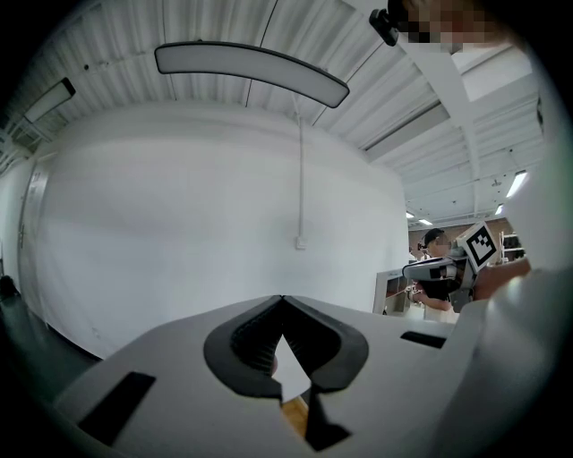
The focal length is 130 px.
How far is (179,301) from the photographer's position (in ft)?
2.31

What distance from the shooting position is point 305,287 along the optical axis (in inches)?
40.18

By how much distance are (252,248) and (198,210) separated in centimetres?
45.4

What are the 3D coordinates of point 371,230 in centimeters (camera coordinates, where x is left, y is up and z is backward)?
(-97.4, -1.4, -137.3)

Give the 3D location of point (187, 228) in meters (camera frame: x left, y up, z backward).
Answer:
(0.646, 0.004, -0.786)

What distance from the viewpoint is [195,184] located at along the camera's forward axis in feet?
2.73

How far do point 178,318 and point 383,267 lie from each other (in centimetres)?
206.8

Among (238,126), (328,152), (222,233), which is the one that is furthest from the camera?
(328,152)

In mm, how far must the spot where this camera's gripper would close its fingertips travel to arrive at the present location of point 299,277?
966

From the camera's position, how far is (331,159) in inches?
50.94

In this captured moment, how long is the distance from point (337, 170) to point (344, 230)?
636 millimetres

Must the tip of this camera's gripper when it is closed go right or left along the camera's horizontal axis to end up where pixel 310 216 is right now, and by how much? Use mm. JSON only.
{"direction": "right", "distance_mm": 204}

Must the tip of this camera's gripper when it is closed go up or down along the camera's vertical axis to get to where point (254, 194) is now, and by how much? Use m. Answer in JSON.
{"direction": "up", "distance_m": 0.311}

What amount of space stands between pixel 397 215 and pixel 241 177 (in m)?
2.15

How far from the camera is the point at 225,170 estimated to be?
915 millimetres

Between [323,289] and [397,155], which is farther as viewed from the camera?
[397,155]

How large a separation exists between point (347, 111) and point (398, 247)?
6.053 ft

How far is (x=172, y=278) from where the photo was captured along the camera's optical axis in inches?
27.96

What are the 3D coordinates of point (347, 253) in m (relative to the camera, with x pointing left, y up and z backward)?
(-0.601, -0.234, -1.208)

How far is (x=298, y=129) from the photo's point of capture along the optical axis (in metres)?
1.20

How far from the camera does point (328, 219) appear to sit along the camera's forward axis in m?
1.17

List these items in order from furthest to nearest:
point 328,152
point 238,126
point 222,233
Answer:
point 328,152 → point 238,126 → point 222,233

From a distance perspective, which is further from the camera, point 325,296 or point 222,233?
point 325,296

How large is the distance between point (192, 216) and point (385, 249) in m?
2.01

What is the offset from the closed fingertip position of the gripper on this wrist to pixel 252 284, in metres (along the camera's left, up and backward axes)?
(0.230, -0.331, -0.781)

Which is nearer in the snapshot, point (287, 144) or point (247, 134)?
point (247, 134)

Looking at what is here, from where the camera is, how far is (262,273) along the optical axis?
0.93 metres
